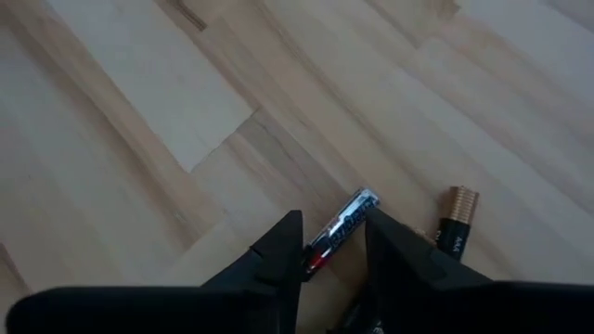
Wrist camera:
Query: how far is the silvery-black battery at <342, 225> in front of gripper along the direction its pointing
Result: 0.5cm from the fingertips.
